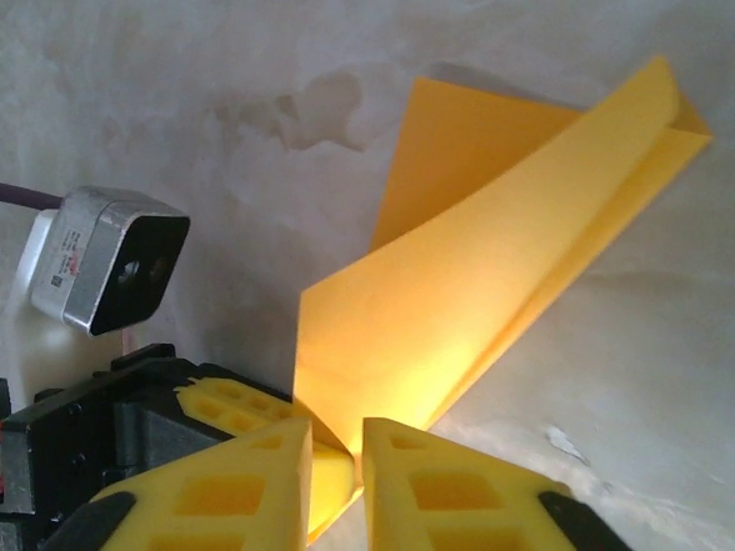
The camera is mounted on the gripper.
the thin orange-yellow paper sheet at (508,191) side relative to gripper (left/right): Right
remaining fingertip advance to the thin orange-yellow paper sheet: 0.044 meters
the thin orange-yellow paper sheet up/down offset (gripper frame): Up 0.035 meters
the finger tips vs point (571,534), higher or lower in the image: Higher
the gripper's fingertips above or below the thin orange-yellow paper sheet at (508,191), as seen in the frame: Below
